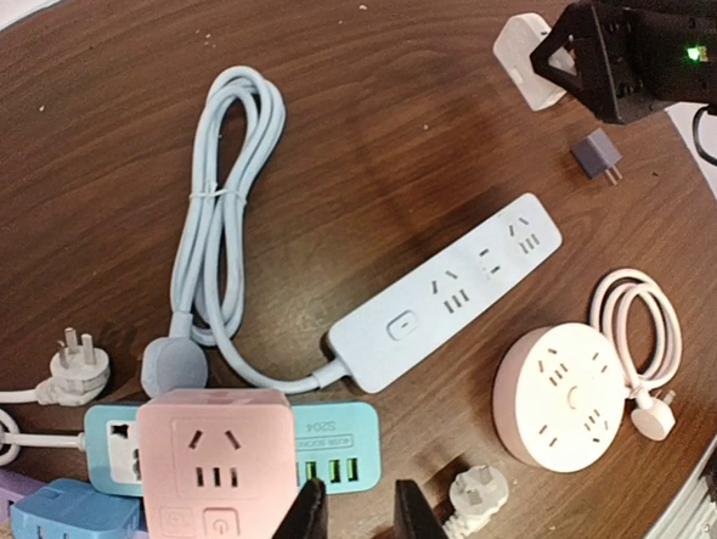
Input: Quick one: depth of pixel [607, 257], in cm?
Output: 30.4 centimetres.
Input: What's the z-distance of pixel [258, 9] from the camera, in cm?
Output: 29.3 centimetres.
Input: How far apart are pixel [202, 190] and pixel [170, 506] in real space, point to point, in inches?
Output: 6.6 inches.
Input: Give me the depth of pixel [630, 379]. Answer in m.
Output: 0.256 metres.
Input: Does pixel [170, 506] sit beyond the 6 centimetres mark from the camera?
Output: Yes.
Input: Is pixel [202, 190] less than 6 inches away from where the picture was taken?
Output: No.
